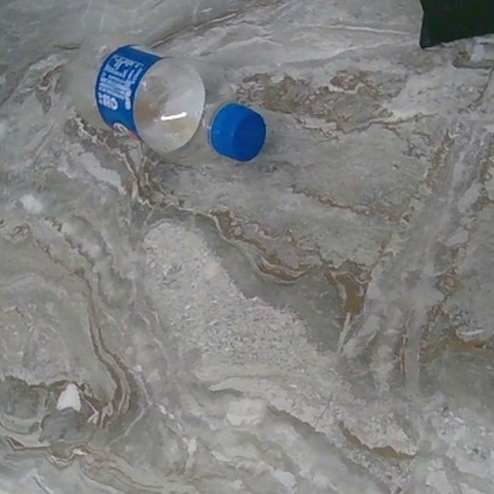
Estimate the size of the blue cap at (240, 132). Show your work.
True size ~ 3.2 cm
Opposite edges: (212, 122), (264, 141)
Size in the image = sqrt((264 - 212)**2 + (141 - 122)**2) = 55 px
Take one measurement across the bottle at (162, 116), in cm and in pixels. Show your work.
True size ~ 5.7 cm
Opposite edges: (154, 151), (177, 59)
Size in the image = sqrt((177 - 154)**2 + (151 - 59)**2) = 95 px
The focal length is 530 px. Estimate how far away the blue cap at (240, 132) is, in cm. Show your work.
Depth = focal length * true size / size in the image = 530 * 3.2 / 55 = 30.8 cm
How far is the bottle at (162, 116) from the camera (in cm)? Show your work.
Depth = focal length * true size / size in the image = 530 * 5.7 / 95 = 31.8 cm
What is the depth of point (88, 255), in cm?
37.7
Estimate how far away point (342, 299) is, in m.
0.282
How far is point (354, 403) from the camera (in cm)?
26.2
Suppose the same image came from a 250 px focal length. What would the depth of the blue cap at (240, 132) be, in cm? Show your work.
Depth = focal length * true size / size in the image = 250 * 3.2 / 55 = 14.5 cm
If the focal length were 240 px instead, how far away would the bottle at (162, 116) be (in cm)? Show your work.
Depth = focal length * true size / size in the image = 240 * 5.7 / 95 = 14.4 cm
